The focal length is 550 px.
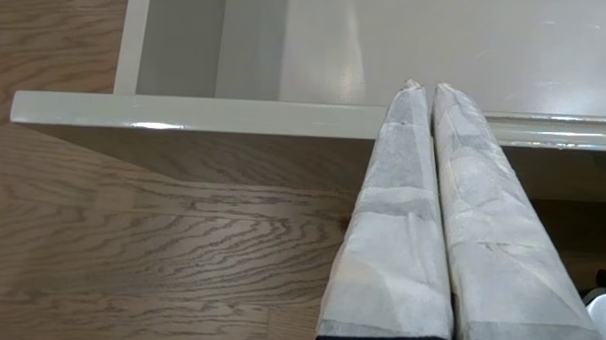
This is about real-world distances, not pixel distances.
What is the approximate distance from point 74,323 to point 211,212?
26.7cm

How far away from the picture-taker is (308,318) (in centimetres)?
85.4

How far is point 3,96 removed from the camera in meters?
1.00

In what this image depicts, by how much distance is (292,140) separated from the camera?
0.31m

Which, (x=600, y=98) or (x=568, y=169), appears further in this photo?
(x=600, y=98)

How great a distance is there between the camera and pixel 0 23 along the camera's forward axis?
103.7 centimetres

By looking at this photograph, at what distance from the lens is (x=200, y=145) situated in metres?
0.35

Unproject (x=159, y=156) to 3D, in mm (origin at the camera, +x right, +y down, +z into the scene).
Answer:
(-96, -10, 395)

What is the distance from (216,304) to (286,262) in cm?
12.4

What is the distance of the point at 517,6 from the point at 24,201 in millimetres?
832

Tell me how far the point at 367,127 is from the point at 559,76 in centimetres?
29.0

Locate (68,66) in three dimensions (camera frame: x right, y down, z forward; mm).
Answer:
(-398, -180, 1000)

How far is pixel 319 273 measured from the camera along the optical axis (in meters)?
0.86

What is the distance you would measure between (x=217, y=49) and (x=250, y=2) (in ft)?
0.20

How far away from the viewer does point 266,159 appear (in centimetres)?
37.9

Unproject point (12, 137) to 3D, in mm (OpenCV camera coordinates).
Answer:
(-478, -57, 988)

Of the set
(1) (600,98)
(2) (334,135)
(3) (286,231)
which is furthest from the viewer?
(3) (286,231)

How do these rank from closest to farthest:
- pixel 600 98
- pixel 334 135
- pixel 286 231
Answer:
pixel 334 135, pixel 600 98, pixel 286 231

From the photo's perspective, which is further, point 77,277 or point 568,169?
point 77,277

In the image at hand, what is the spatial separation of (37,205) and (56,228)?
0.05 metres

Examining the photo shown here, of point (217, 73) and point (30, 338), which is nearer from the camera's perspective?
point (217, 73)

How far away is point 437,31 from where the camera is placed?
1.654 feet

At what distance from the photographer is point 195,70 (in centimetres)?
47.3
